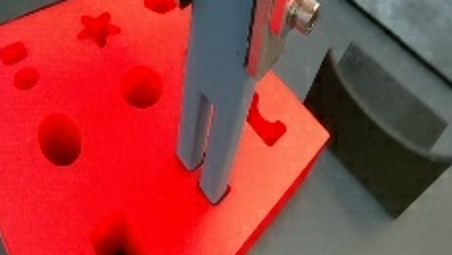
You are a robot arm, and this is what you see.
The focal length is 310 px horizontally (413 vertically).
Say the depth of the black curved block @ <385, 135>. 0.27 m
